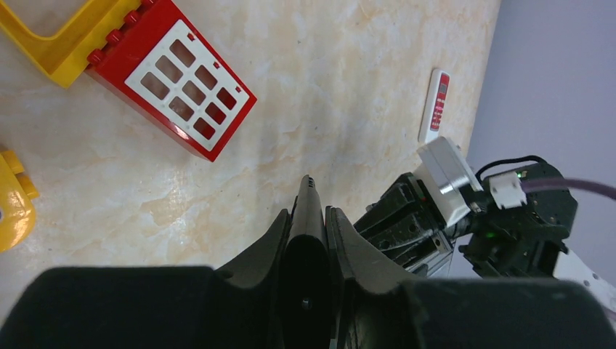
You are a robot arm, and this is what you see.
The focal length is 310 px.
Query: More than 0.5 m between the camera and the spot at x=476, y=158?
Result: Yes
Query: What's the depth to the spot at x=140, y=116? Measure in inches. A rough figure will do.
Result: 9 in
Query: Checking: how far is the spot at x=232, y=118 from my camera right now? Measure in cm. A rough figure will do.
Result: 24 cm
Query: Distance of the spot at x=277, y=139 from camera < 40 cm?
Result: Yes
